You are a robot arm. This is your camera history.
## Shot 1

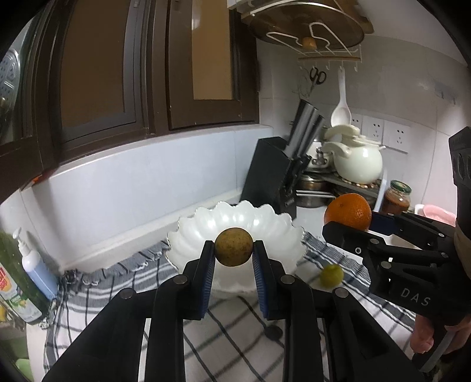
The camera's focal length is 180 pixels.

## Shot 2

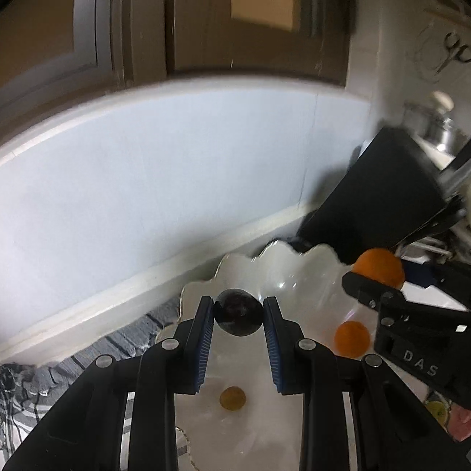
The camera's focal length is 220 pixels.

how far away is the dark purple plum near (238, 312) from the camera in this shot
I'd say 0.111 m.

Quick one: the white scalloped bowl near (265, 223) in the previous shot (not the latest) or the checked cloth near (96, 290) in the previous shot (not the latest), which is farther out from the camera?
The white scalloped bowl is further.

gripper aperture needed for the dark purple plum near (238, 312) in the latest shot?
0.029 m wide.

